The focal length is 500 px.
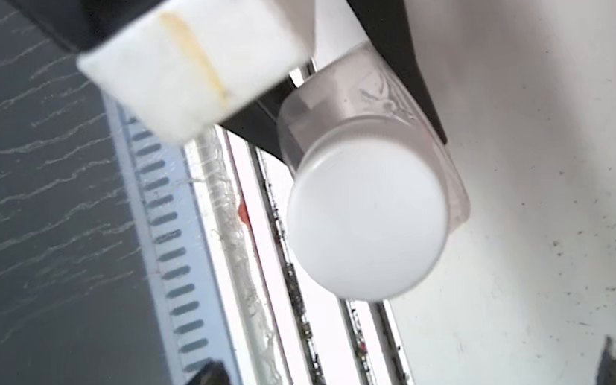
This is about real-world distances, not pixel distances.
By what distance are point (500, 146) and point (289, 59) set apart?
265mm

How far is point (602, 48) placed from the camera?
0.29 m

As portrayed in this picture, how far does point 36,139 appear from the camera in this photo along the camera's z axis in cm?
37.8

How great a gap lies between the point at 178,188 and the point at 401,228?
263 mm

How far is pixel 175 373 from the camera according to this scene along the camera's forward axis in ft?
1.18

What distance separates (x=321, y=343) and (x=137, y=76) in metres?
0.28

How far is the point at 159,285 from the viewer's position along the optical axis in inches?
14.24

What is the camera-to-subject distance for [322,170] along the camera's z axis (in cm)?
11.8

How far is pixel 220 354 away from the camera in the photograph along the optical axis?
35.4cm

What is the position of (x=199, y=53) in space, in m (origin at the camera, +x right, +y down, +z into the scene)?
(-0.016, -0.020, 0.079)

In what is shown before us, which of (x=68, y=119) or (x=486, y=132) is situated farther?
(x=68, y=119)

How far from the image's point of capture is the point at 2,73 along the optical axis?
38.3cm

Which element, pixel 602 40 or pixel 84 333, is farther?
pixel 84 333

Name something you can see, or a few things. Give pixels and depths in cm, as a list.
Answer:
- white cap (363, 224): 12.0 cm

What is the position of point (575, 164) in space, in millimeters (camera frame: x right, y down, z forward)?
(174, -15, 301)

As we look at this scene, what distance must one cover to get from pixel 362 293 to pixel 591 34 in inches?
10.74

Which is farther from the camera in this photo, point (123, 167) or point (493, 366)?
point (123, 167)

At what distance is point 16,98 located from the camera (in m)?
0.38
